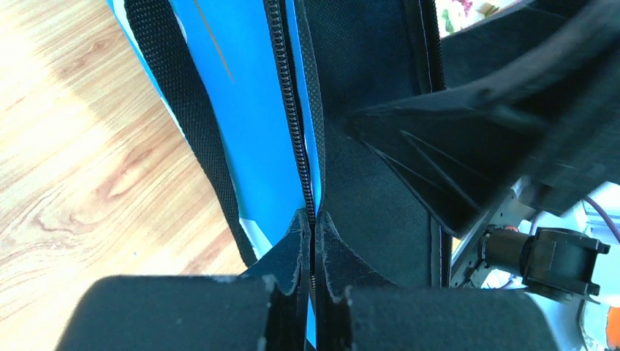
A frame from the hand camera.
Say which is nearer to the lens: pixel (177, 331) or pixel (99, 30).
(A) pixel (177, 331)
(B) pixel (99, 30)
A
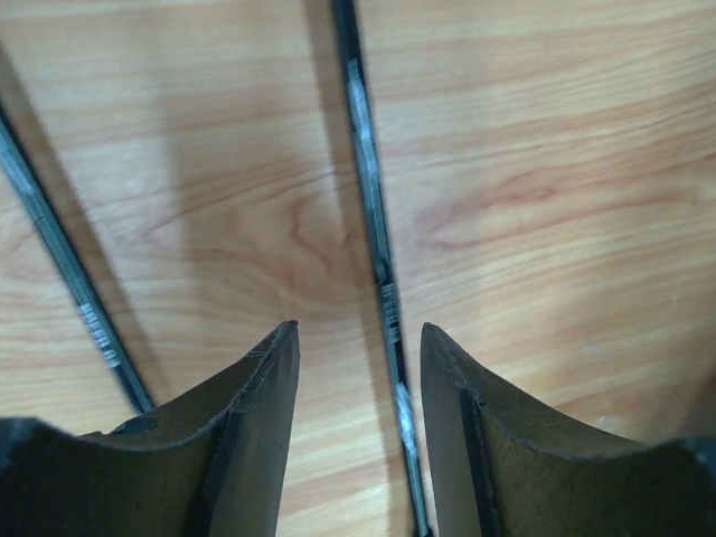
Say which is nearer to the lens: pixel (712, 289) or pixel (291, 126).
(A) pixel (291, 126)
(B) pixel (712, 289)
A
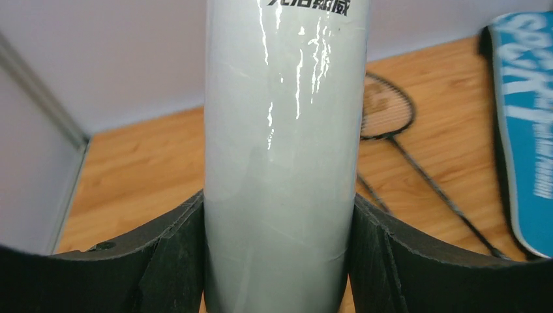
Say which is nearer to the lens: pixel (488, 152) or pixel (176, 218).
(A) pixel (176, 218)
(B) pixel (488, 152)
A
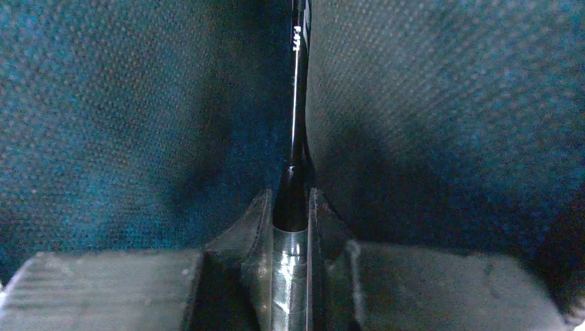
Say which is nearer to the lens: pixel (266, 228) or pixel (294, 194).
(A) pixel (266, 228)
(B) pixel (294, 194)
A
